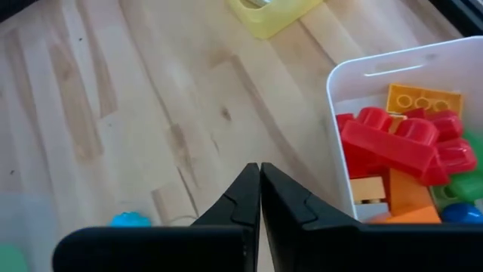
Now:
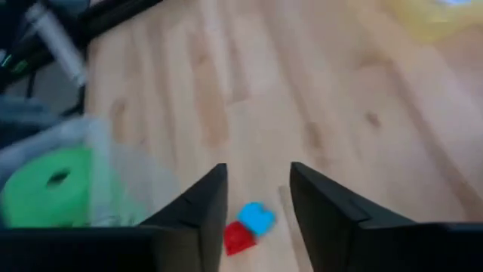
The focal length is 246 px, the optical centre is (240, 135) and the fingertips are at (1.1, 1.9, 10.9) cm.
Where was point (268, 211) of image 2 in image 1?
[140, 218]
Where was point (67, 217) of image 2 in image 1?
out of view
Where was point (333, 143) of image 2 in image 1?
[195, 141]
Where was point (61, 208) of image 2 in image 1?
out of view
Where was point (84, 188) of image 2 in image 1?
out of view
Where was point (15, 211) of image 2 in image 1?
out of view
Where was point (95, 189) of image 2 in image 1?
out of view
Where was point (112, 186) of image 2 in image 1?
out of view
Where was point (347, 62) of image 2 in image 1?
[199, 61]
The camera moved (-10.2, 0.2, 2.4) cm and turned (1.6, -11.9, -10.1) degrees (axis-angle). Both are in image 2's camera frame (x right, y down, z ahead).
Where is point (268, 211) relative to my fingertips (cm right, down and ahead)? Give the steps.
Same point in image 1: (140, 218)
Lens distortion: small
With the camera's turn undone = (140, 218) rotated by (-1.6, 11.9, 10.1) degrees = (182, 207)
Disparity in x = 182 - 268 = -86 px
Pixels from centre = 182 - 240 = -58 px
Depth = (focal length · move right - pixels from centre · move ahead) / disparity = (246 · (-10.2) - (-58) · 2.4) / (-86) = (-2509.2 - (-139.2)) / (-86) = -2370 / (-86) = 27.6 cm
Right of the camera = (x - centre x) · depth / focal length = (268 - 240) · 27.6 / 246 = 3.1 cm
Down from the camera = (y - centre y) · depth / focal length = (211 - 135) · 27.6 / 246 = 8.5 cm
Offset = (right, down, depth) - fingertips = (3.1, 8.5, 27.6) - (1.1, 1.9, 10.9) = (2.0, 6.6, 16.7) cm
Would closing now pinch that exact spot? no
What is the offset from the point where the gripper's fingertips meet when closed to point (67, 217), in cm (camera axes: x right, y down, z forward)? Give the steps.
Same point in image 1: out of view, so can't triangulate
Depth ≈ 20.3 cm
Right of the camera ≈ -14.4 cm
Down from the camera ≈ 6.9 cm
Offset = (right, down, depth) - fingertips = (-14.4, 6.9, 20.3) - (1.1, 1.9, 10.9) = (-15.5, 5.0, 9.4) cm
Would closing now pinch that exact spot? no
